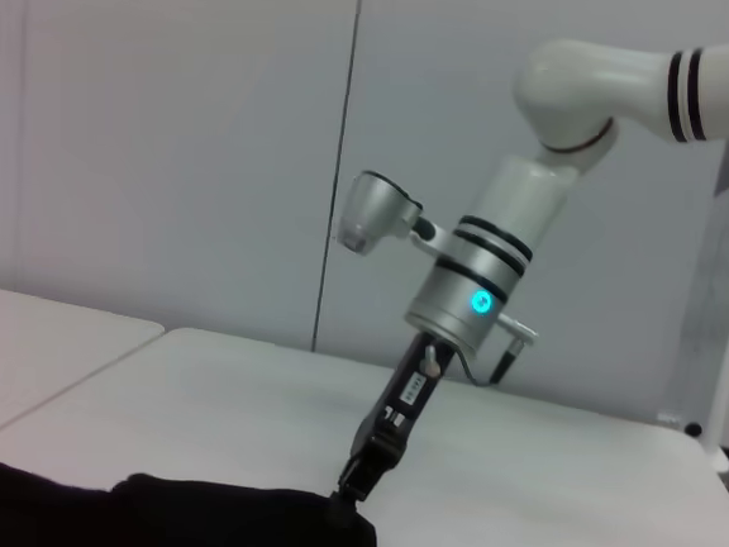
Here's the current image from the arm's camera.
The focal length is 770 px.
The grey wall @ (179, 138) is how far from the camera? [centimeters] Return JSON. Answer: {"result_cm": 84.6}
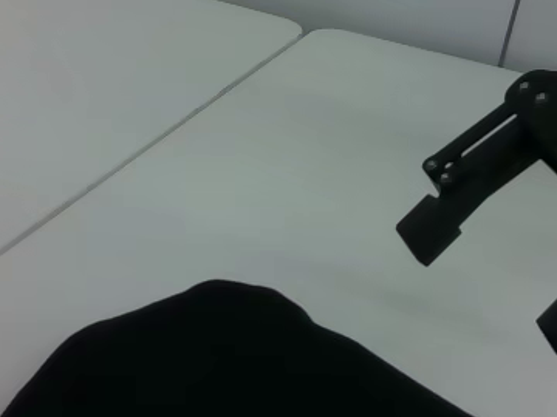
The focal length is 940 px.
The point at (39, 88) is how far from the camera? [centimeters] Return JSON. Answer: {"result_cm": 63.4}
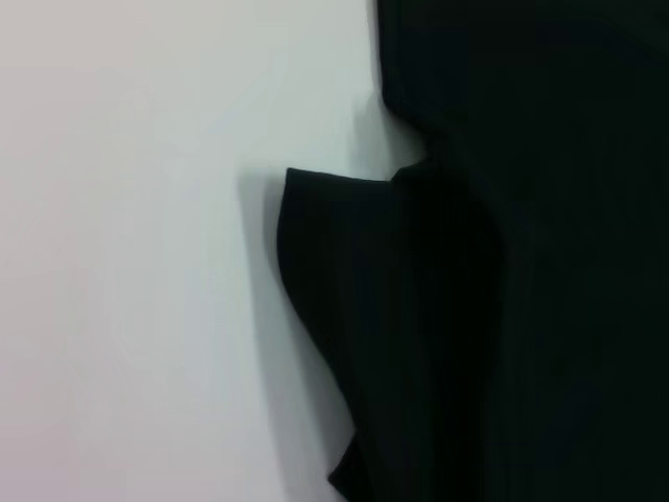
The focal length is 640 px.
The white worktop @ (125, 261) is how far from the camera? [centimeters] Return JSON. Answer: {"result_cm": 21.6}
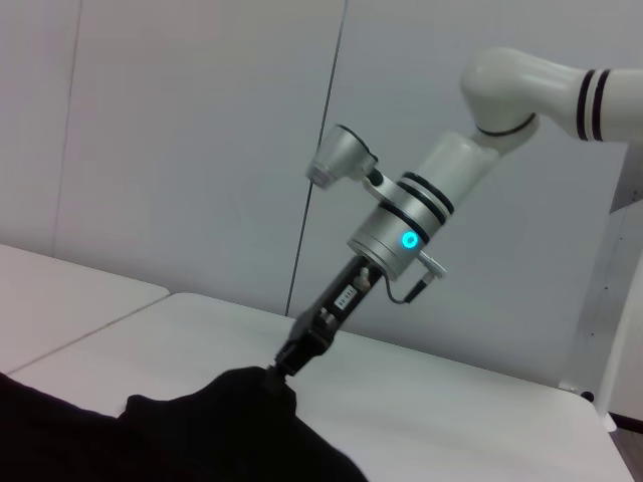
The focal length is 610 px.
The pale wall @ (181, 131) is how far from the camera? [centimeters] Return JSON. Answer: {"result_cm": 85.4}
